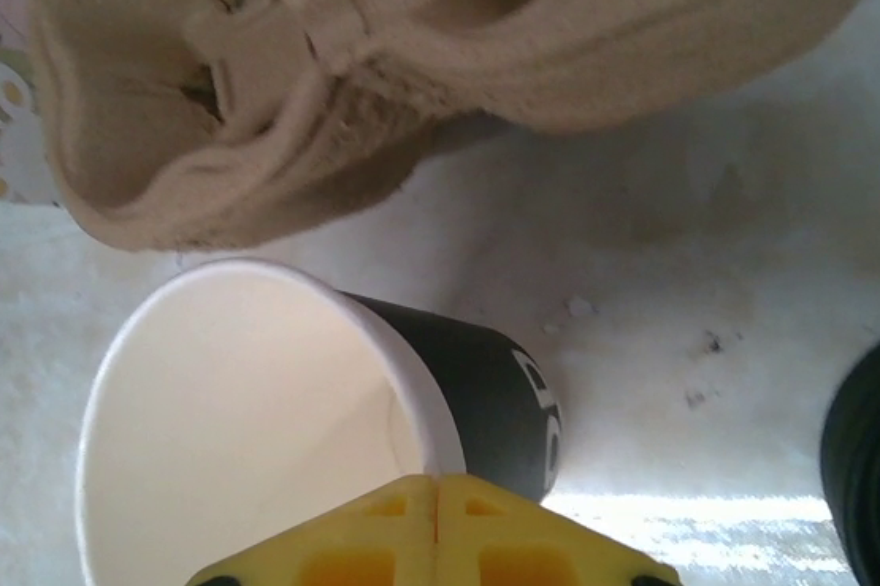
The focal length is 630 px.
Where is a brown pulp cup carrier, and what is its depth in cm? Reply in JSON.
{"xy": [403, 45], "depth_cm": 12.0}
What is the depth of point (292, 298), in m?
0.133
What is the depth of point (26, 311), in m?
0.322
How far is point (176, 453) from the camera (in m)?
0.144
